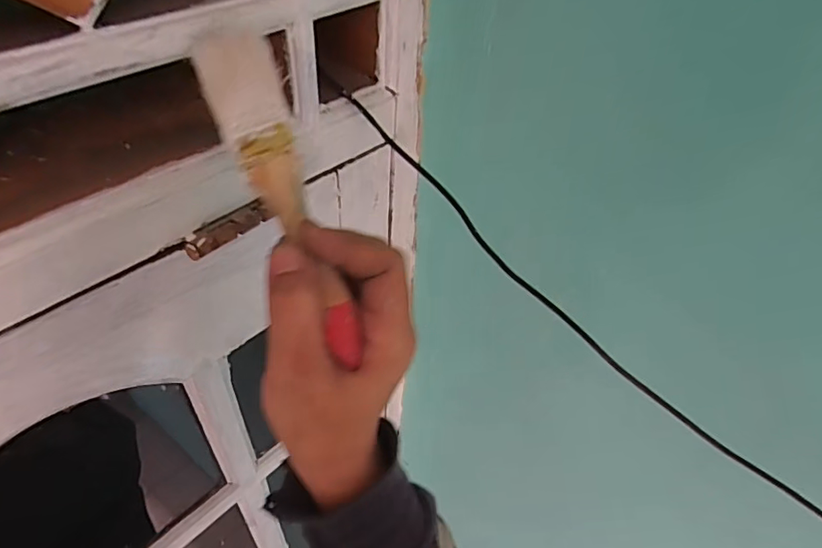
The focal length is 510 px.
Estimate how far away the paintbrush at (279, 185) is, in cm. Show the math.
Edge pixels: (221, 31), (343, 368)
Actual size parallel to the image plane ≈ 16.6 cm
Size in pixels = sqrt((343 - 221)^2 + (368 - 31)^2) = 358 px
Depth = focal length * actual size / size in pixels = 510 * 16.6 / 358 = 23.6 cm
